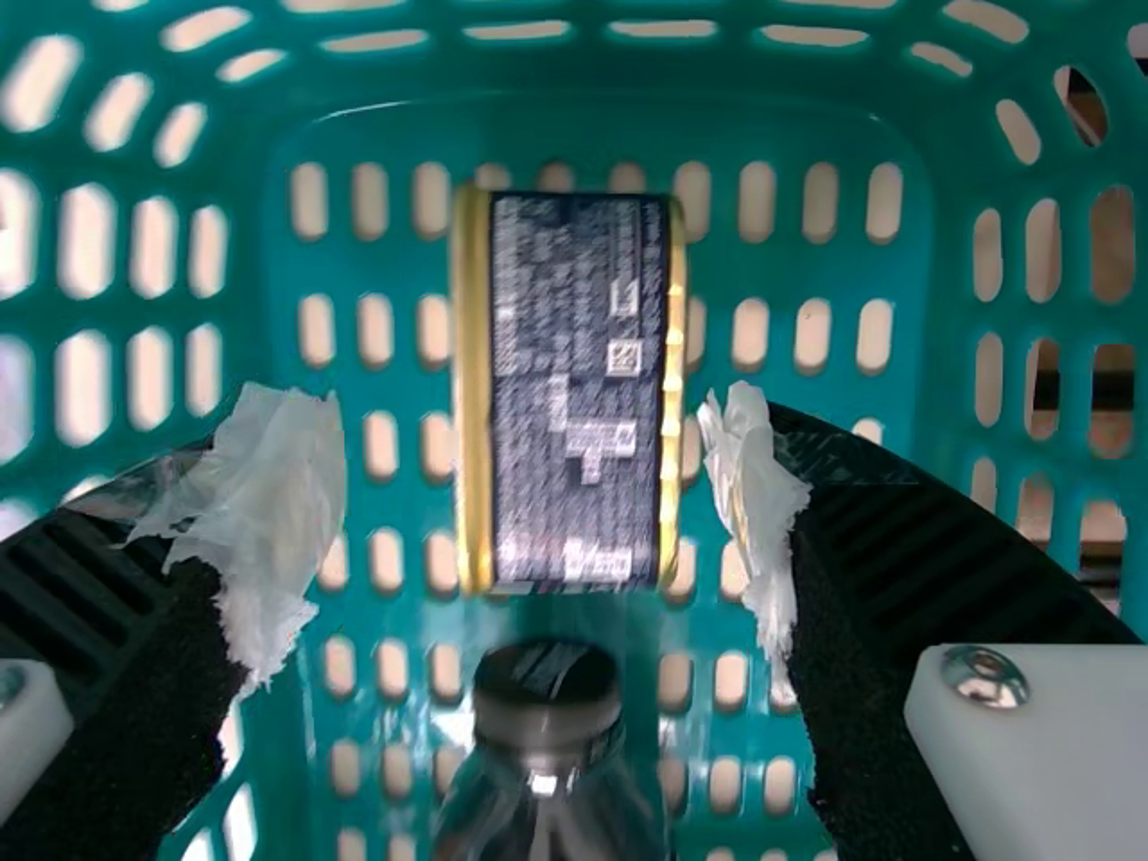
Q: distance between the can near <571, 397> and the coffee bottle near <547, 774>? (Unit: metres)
About 0.095 metres.
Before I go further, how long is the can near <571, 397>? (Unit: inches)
It's about 3.5 inches long.
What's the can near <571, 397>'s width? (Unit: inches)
Around 2.0 inches across.
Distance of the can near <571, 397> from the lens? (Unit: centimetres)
Looks like 15.5 centimetres.
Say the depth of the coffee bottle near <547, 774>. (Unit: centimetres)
17.3 centimetres.
